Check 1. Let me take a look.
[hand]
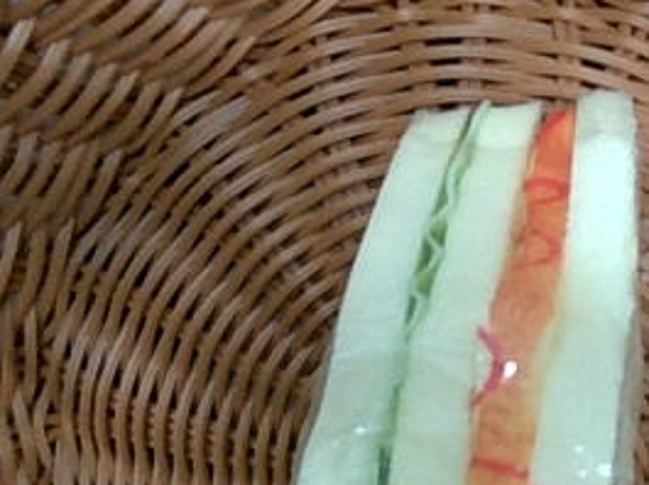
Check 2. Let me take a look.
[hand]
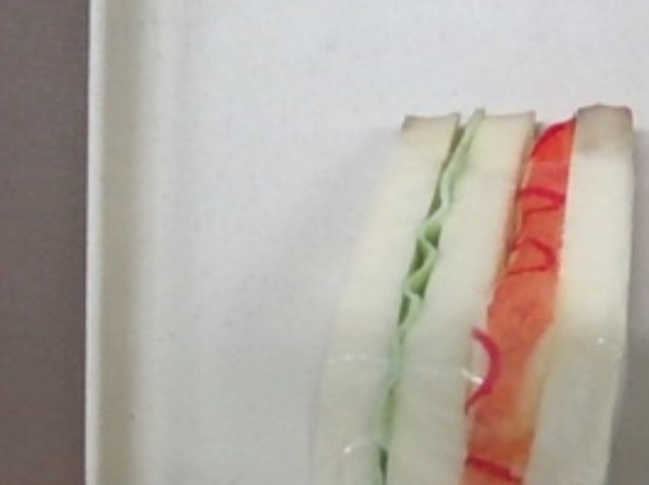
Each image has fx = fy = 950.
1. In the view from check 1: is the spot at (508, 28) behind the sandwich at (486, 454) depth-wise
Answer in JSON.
{"estimate": true}
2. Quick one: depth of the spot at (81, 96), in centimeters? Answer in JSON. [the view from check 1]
{"estimate_cm": 21.4}
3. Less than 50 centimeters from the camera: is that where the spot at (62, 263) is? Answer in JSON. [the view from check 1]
{"estimate": true}
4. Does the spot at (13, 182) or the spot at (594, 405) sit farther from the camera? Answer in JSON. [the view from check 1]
{"estimate": "spot at (13, 182)"}
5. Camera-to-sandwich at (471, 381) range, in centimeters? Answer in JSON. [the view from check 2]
{"estimate_cm": 15.8}
